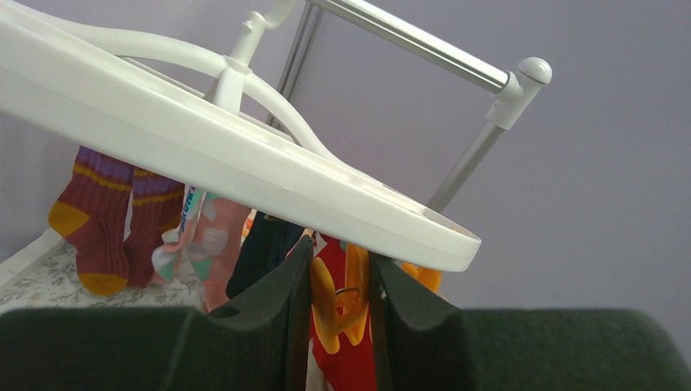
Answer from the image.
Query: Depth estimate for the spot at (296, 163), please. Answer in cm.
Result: approx. 8.2 centimetres
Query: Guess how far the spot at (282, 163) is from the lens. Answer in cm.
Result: approx. 8.1 centimetres
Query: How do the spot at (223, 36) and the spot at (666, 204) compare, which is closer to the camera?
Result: the spot at (666, 204)
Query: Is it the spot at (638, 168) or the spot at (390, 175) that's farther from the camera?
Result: the spot at (390, 175)
